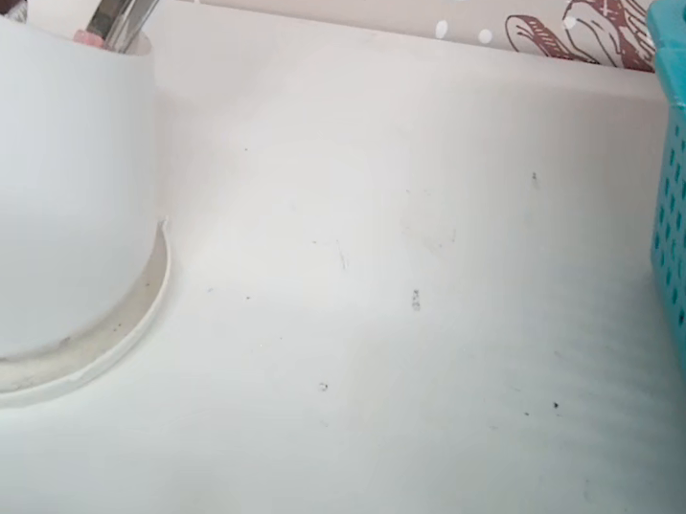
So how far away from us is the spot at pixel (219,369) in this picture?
0.247 meters
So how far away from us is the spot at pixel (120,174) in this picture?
0.193 meters
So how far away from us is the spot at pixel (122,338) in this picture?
0.238 meters
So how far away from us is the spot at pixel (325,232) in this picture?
0.309 meters
